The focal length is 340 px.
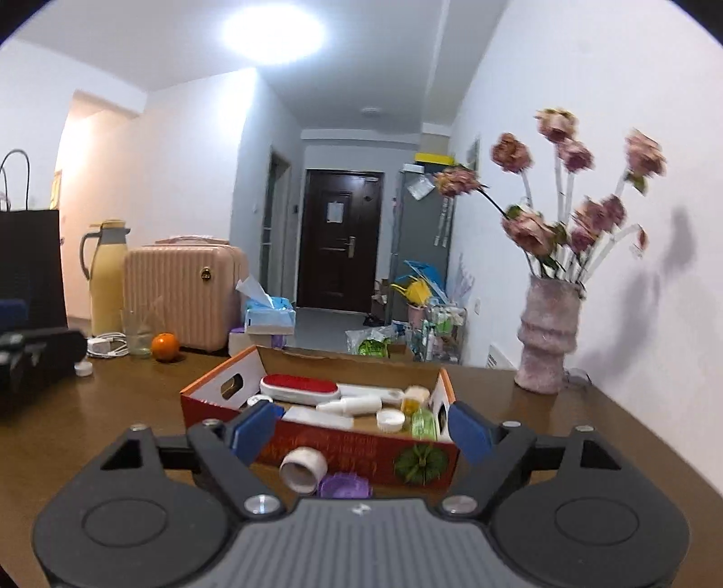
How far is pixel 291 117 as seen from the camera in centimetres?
372.2

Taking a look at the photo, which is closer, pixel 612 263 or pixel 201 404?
pixel 201 404

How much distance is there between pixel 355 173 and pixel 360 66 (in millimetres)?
2206

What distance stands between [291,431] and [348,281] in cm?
471.0

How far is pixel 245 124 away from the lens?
257.6 cm

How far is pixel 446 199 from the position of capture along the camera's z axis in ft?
9.798

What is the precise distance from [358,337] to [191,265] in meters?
2.339

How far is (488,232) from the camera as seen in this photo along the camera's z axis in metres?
1.882

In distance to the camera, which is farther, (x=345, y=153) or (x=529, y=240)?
(x=345, y=153)

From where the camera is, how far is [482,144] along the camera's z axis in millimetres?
1946

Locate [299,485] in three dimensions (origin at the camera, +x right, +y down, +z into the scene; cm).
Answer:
(-6.6, 16.6, 32.1)

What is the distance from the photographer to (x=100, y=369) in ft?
1.728

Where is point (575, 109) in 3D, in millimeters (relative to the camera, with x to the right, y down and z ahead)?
(684, -700, 748)

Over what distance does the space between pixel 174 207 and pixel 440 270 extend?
2.648 m

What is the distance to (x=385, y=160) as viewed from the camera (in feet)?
14.946

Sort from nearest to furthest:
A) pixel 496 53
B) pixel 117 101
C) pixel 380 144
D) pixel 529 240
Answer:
pixel 529 240, pixel 496 53, pixel 117 101, pixel 380 144

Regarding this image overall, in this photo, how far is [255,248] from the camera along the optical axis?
11.303ft

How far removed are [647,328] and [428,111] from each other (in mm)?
3445

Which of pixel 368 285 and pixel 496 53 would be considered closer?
pixel 496 53

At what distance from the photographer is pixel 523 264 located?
1.336 meters

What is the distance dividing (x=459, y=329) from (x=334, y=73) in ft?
8.820

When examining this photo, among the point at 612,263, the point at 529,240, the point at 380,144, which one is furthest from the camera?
the point at 380,144

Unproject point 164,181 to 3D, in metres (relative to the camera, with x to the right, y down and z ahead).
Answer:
(-1.932, -1.419, 2.640)
